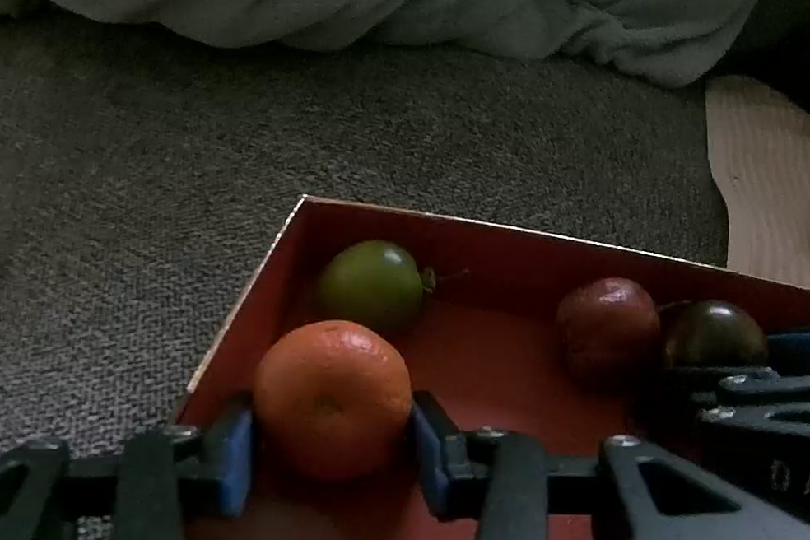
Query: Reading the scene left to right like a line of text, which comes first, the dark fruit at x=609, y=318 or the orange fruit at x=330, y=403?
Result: the orange fruit
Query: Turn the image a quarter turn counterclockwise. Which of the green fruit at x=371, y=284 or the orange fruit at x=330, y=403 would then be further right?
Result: the orange fruit
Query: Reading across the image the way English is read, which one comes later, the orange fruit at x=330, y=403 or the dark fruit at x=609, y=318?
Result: the dark fruit
